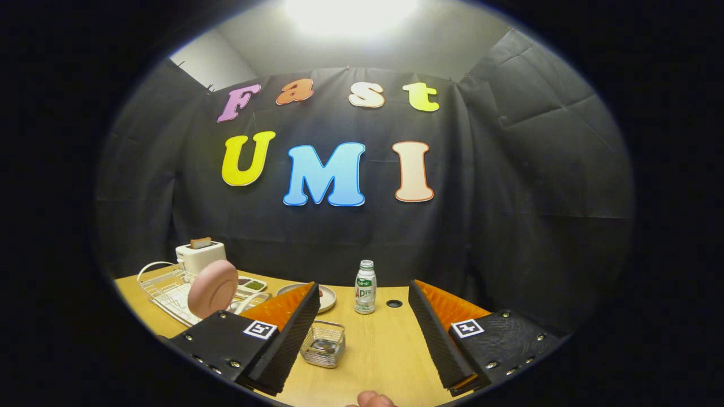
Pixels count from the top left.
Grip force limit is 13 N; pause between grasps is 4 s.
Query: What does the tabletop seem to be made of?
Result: Light wood
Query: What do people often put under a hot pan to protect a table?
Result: A trivet
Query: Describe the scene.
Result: A two-jawed gripper with black and orange fingers reaches over a light wooden table holding a bottle, a clear container, a white toaster and a white rack. Behind it, a black cloth backdrop carries colourful letters spelling "Fast UMI".
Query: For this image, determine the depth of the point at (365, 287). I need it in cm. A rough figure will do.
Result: The point at (365, 287) appears at a camera distance of 45 cm.
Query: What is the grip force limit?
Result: The grip force limit is 13 N.
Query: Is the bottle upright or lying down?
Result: Upright
